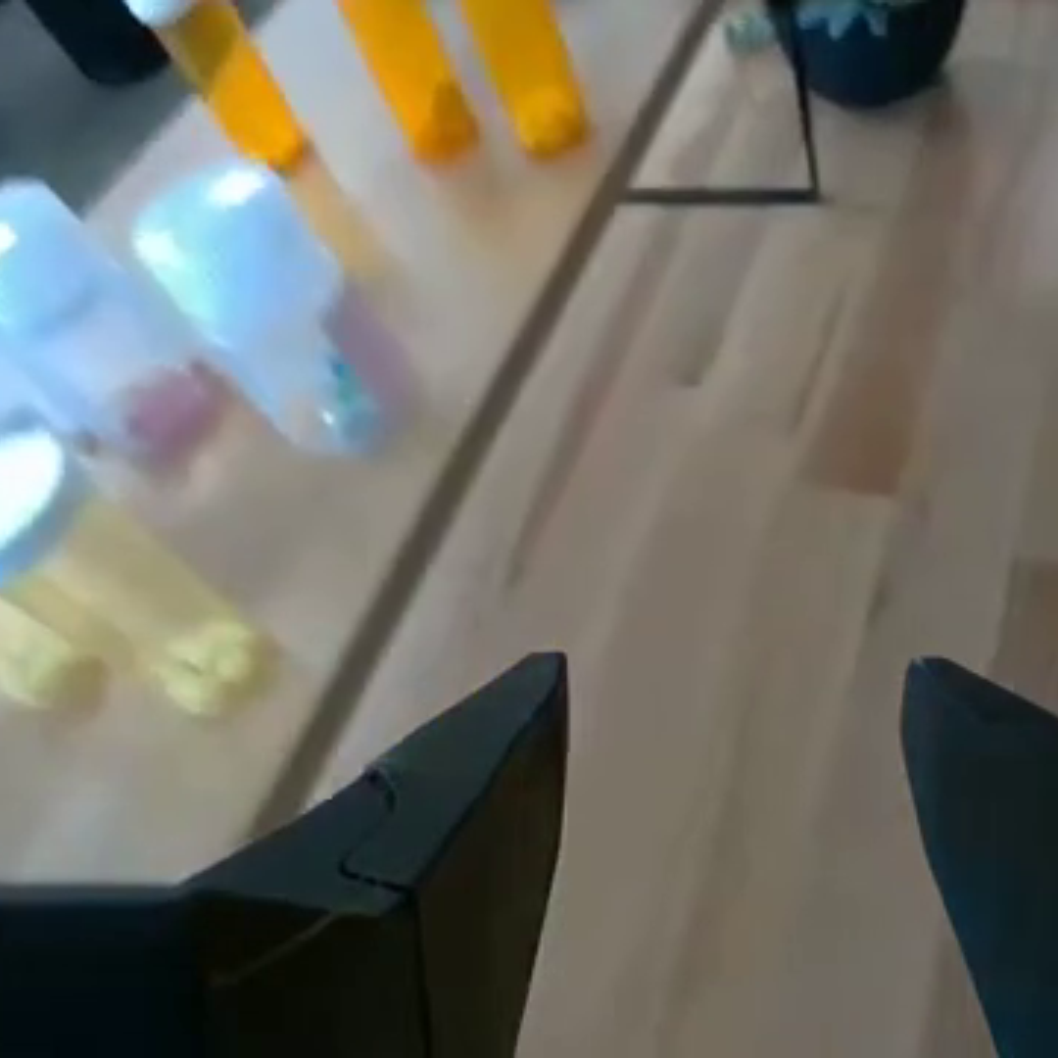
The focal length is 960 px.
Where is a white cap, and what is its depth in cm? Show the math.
Position in the image: (239, 263)
Endpoints: (182, 179), (281, 321)
Apparent size = √((281 − 182)² + (321 − 179)²) = 173 px
Physical size ≈ 3.6 cm
Distance = focal length × physical size / apparent size = 960 × 3.6 / 173 = 20.0 cm
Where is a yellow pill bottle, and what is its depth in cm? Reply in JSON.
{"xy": [19, 530], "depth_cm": 14.4}
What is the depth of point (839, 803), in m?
0.297
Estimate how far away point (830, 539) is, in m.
0.354
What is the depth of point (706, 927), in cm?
28.5
